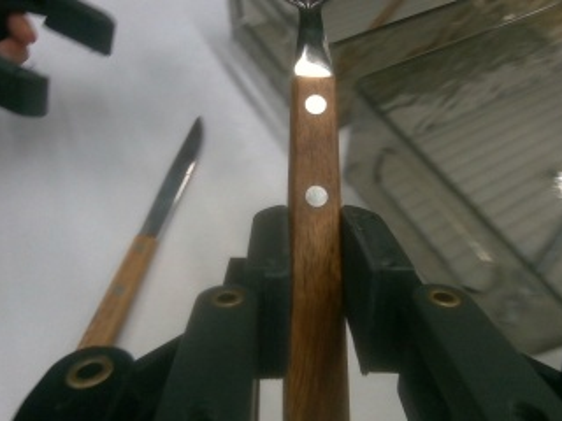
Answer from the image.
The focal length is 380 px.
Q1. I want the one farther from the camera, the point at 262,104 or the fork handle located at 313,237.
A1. The point at 262,104.

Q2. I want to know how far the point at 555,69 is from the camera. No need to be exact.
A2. 32cm.

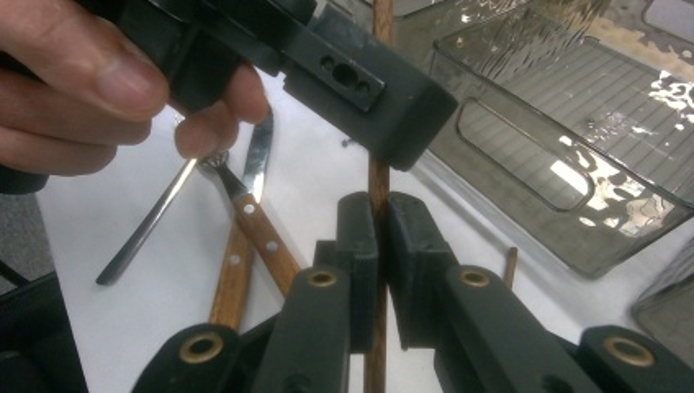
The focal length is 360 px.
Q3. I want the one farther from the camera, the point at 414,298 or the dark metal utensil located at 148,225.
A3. The dark metal utensil located at 148,225.

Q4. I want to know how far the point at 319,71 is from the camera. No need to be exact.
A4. 9cm.

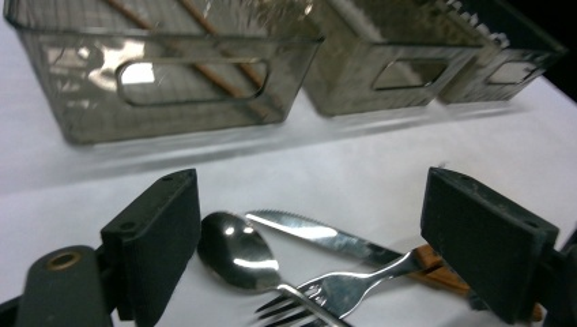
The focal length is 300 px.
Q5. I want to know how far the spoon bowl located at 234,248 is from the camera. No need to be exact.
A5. 15cm.

